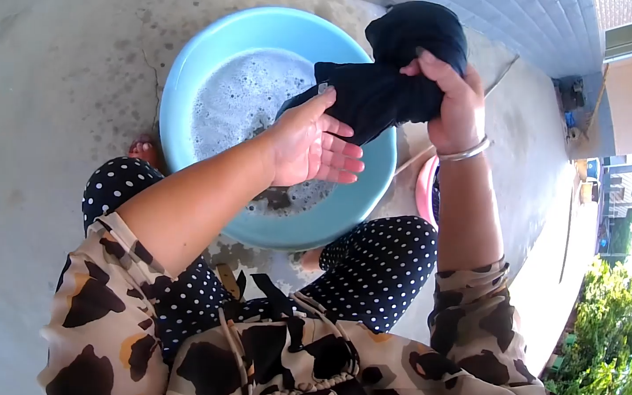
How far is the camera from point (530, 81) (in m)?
1.599

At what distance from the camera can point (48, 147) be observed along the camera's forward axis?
42.9 centimetres

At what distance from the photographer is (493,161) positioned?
116.0 cm

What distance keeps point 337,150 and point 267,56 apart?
0.498m

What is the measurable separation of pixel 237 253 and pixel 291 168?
0.497 meters

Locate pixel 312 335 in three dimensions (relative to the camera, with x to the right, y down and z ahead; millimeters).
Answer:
(-1, 124, 223)

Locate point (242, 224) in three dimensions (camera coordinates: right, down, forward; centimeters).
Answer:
(-17.4, 6.6, 63.6)

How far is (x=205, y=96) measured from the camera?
1.948 feet

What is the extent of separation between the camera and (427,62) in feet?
0.680

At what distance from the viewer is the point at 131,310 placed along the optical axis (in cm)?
15.9

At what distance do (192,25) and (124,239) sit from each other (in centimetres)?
71.7

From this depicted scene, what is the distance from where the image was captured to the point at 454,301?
0.268 meters

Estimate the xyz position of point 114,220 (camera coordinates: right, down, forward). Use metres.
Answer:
(-0.161, 0.024, 0.175)

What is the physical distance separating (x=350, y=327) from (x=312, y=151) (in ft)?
0.637

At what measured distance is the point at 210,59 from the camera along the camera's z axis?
526 millimetres

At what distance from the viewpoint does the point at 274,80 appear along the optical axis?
2.237ft
